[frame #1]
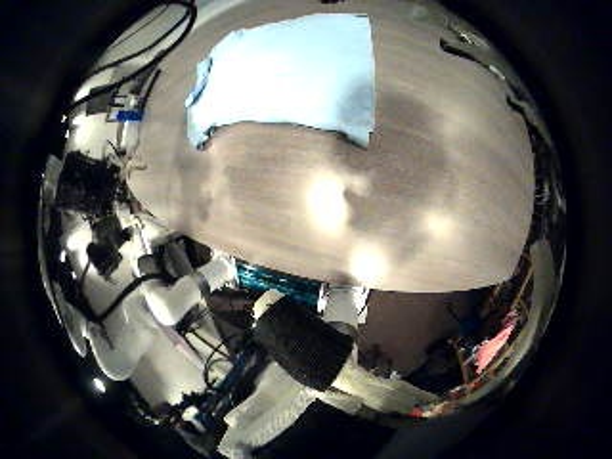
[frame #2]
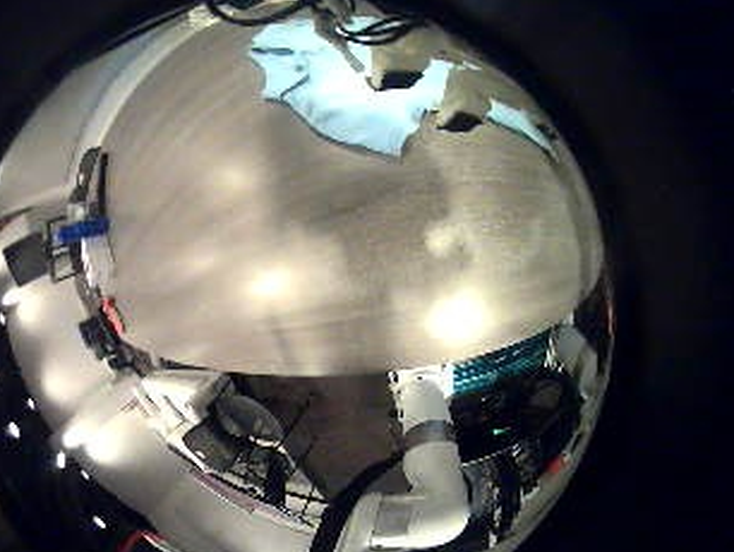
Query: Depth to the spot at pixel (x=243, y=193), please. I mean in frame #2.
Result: 21.5 cm
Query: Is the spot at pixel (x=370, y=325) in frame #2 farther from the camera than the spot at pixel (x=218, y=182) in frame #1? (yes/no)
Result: no
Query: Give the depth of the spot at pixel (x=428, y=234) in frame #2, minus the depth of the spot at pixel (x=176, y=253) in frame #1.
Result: -96.4 cm
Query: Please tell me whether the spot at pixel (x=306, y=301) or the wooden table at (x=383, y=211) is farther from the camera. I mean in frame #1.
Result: the spot at pixel (x=306, y=301)
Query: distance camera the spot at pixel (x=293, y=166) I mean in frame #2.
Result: 21.2 cm
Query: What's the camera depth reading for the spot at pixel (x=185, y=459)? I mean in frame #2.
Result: 93.2 cm
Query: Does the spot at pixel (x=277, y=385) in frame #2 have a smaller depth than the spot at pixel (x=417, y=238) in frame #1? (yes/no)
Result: no
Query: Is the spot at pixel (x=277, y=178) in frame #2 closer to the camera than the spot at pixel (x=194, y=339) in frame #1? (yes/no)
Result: yes
